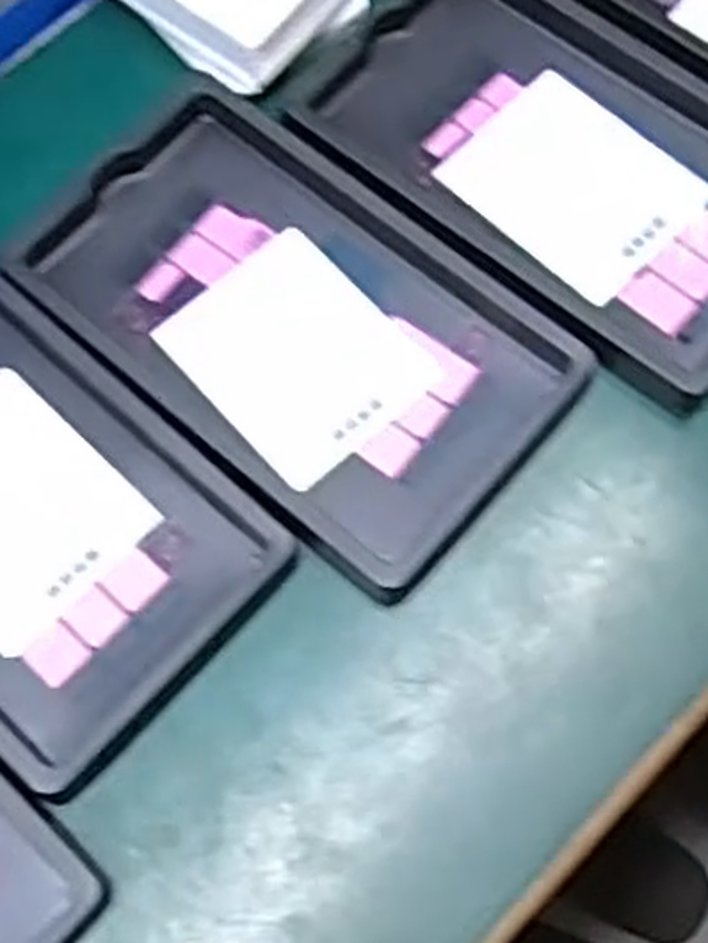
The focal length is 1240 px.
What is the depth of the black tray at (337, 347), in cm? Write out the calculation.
Edges: (114, 153), (499, 491)
True size: about 15.1 cm
Apparent size = sqrt((499 - 114)^2 + (491 - 153)^2) = 512 px
Depth = focal length * true size / apparent size = 1240 * 15.1 / 512 = 36.6 cm
